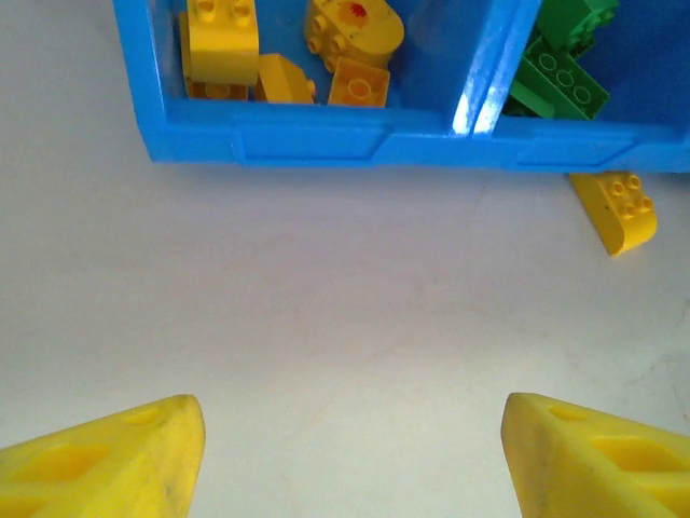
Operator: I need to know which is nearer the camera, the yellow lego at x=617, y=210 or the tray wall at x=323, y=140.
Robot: The tray wall.
